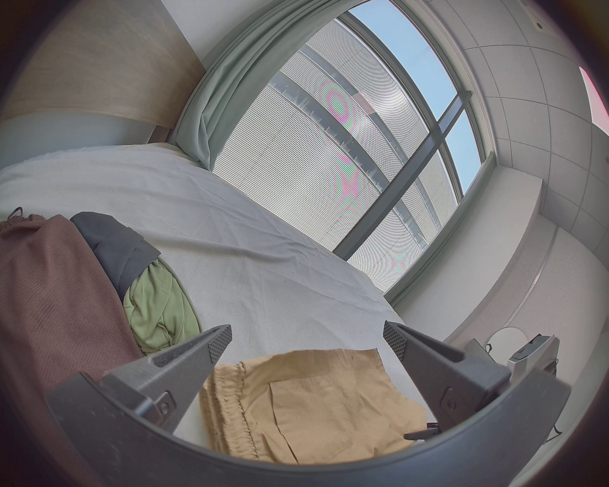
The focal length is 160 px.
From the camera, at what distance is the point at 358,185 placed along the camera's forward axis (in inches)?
50.97

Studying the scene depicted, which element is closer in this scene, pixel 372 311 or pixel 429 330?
pixel 372 311

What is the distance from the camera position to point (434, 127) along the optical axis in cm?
118.0

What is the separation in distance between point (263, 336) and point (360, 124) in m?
1.412

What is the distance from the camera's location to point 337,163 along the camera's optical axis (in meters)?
1.148

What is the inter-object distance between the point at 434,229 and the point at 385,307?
1370mm

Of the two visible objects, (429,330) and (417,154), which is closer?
(417,154)

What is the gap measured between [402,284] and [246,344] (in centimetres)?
206.6

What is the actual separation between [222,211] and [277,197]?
64.1 centimetres

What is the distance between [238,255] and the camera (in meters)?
0.412

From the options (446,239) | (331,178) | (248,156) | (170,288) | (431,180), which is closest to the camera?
(170,288)

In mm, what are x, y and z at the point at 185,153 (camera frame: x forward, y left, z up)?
(722, 666, 510)

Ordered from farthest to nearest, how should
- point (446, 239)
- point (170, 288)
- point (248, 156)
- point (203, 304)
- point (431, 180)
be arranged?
point (446, 239), point (431, 180), point (248, 156), point (203, 304), point (170, 288)

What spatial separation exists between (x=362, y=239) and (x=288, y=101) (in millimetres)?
1225

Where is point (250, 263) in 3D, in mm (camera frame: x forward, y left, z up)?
(425, 144, -52)

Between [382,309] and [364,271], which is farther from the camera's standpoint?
[364,271]

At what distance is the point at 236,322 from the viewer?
10.11 inches

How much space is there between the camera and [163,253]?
243mm

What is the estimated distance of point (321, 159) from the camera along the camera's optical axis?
1.093 m

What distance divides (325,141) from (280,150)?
1.077ft

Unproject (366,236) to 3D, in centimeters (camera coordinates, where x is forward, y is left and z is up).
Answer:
(143.3, -56.6, 7.4)

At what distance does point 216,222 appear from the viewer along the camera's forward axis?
1.525 ft

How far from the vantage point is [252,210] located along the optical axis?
81.6cm
